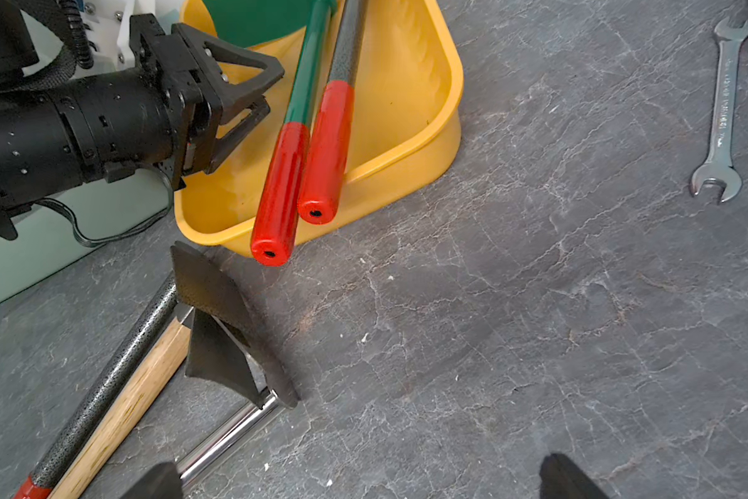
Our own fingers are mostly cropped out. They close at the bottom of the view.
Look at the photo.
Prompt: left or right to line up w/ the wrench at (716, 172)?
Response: From what I can see, right.

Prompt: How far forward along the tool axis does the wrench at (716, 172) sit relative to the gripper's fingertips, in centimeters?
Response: The wrench at (716, 172) is 19.6 centimeters ahead.

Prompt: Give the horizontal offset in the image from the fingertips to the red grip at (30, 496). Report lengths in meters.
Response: Just about 0.285 meters to the left.

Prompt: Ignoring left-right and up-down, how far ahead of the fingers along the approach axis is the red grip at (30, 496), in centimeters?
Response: 17.5 centimeters along the approach axis.

